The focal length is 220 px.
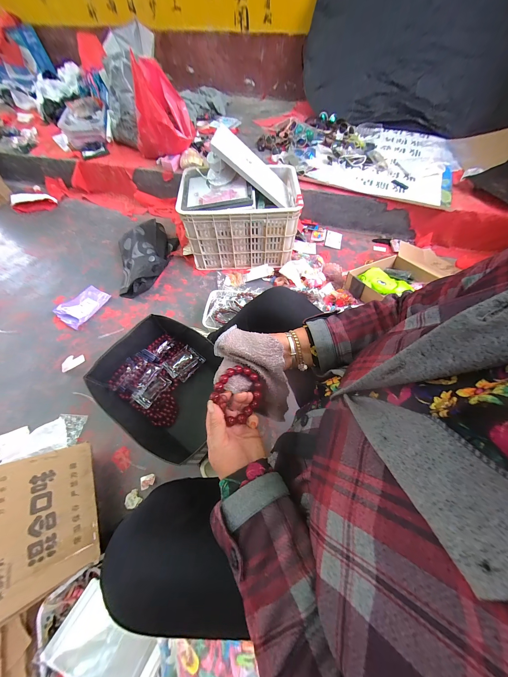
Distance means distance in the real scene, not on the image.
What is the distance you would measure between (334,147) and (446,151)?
0.642 metres

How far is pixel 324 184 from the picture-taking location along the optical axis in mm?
1125

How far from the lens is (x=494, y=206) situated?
1.017 m

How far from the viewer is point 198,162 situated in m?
1.234

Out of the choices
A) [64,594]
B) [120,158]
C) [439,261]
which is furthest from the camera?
[120,158]

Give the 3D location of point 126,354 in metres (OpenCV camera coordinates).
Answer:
(-0.443, 0.057, 0.755)

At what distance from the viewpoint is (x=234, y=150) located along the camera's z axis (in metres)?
0.843

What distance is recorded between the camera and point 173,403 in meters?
0.748

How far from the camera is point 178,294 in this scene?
1039 millimetres

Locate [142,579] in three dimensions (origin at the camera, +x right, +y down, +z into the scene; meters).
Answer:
(-0.142, 0.309, 0.278)

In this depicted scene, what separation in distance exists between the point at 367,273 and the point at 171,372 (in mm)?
909

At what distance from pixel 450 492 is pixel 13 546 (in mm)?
768

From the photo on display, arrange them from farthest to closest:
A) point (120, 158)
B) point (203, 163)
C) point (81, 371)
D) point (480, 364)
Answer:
point (120, 158)
point (203, 163)
point (81, 371)
point (480, 364)

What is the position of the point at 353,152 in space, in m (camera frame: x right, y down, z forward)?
(0.563, -1.049, 1.226)

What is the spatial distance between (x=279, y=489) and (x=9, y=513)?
0.628 meters

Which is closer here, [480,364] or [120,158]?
[480,364]

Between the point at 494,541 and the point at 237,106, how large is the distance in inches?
101.27

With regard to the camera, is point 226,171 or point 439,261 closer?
point 226,171

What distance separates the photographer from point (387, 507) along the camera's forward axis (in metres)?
0.155

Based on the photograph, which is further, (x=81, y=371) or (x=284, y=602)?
(x=81, y=371)

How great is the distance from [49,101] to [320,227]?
7.172ft

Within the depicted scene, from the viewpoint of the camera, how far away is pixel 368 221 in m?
1.166

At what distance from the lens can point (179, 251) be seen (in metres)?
1.143
